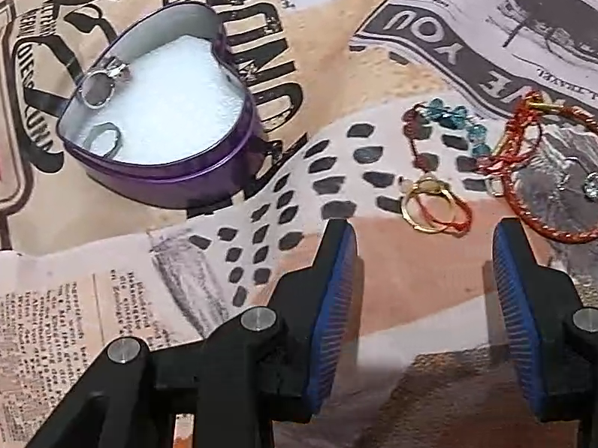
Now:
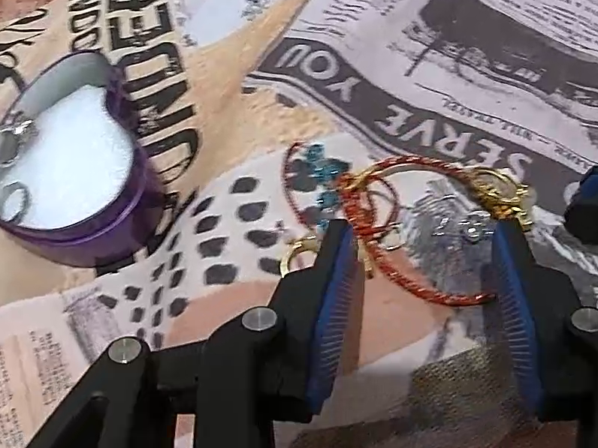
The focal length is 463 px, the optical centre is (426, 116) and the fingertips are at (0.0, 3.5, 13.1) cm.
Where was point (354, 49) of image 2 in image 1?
[457, 19]
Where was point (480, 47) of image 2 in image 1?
[565, 29]
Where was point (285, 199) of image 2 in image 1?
[401, 145]
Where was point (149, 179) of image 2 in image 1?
[255, 125]
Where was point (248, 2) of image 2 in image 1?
out of view
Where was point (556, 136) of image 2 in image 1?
out of view
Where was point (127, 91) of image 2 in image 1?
[228, 44]
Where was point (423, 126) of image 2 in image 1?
[521, 91]
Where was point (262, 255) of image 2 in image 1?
[379, 194]
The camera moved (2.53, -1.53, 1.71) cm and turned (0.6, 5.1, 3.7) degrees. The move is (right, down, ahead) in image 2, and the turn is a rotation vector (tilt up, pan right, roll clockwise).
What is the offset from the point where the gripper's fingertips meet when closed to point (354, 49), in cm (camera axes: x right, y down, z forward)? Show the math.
Match in image 1: (457, 19)
Lens distortion: small
With the camera's turn undone = (457, 19) rotated by (-0.6, -5.1, -3.7) degrees = (410, 24)
Disparity in x = 410 - 354 = 56 px
Pixels from centre = 410 - 426 = -16 px
Depth = (focal length * move right - pixels from centre * move ahead) / disparity = (463 * 2.53 - (-16) * 1.71) / 56 = (1171.39 - (-27.36)) / 56 = 1198.75 / 56 = 21.4 cm
Right of the camera = (x - centre x) * depth / focal length = (354 - 426) * 21.4 / 463 = -3.3 cm
Down from the camera = (y - centre y) * depth / focal length = (49 - 116) * 21.4 / 463 = -3.1 cm
Offset = (right, down, depth) - fingertips = (-3.3, -3.1, 21.4) - (0.0, 3.5, 13.1) = (-3.3, -6.6, 8.3) cm
Between the fingers? no
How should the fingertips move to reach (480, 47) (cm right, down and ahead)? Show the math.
Match in image 1: (565, 29)
Lens distortion: too large to triangulate
Estimated depth: about 24.6 cm
Right of the camera = (x - centre x) * depth / focal length = (480 - 426) * 24.6 / 463 = 2.9 cm
Down from the camera = (y - centre y) * depth / focal length = (47 - 116) * 24.6 / 463 = -3.7 cm
Offset = (right, down, depth) - fingertips = (2.9, -3.7, 24.6) - (0.0, 3.5, 13.1) = (2.9, -7.2, 11.5) cm
Between the fingers? no
